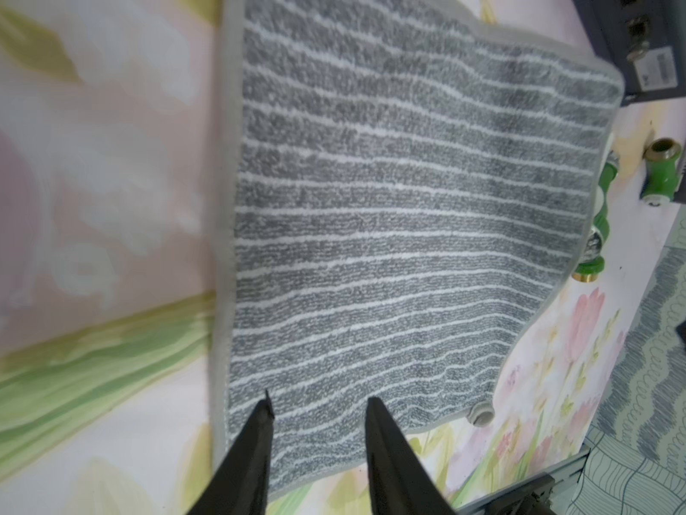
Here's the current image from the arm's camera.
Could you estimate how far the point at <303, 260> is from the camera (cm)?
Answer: About 13.6 cm.
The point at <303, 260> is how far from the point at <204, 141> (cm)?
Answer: Around 6.3 cm.
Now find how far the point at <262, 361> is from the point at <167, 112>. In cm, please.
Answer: About 10.6 cm, straight-line.
